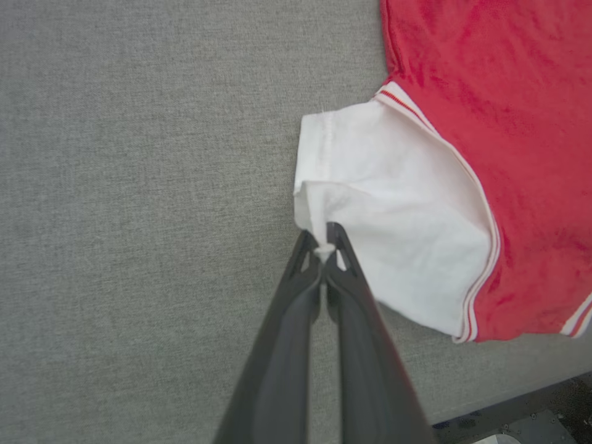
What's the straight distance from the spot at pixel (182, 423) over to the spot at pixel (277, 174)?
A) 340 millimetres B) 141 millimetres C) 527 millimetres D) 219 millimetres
B

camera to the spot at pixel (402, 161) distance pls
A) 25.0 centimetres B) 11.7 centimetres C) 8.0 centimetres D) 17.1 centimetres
D

